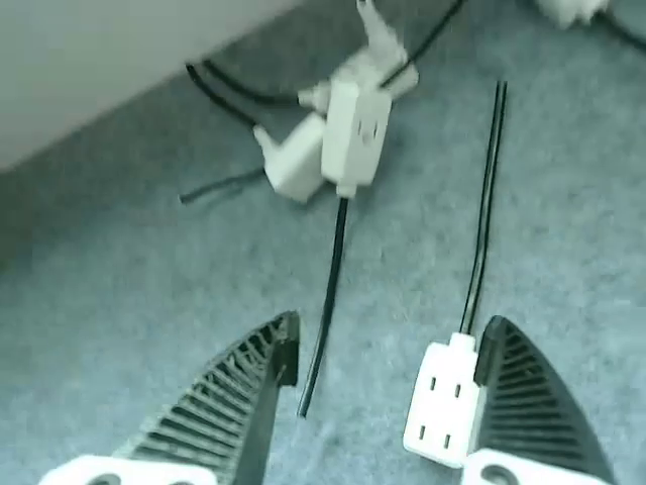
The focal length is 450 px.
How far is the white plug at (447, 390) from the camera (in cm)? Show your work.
True span ≈ 5.8 cm
Edge pixels: (433, 460), (460, 333)
Span in pixels = √((460 - 433)² + (460 - 333)²) = 130 px
Distance from the camera = focal length · true span / span in pixels = 450 · 5.8 / 130 = 20.1 cm
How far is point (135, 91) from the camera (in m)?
0.445
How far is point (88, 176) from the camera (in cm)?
48.2
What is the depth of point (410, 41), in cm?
30.3
